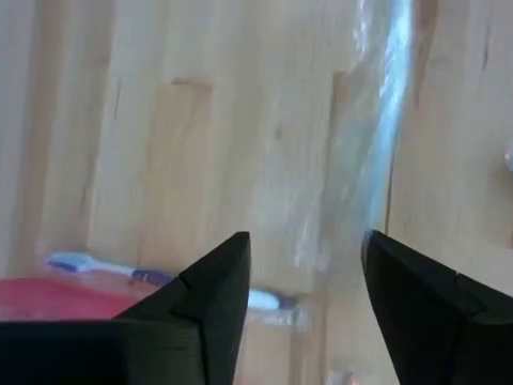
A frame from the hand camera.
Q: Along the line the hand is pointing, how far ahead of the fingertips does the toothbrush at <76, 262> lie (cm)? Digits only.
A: 12.2
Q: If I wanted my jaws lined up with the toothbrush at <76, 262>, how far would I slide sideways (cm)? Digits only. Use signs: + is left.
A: 16.0
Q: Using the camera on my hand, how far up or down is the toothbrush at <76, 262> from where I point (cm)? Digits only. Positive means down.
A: 8.3
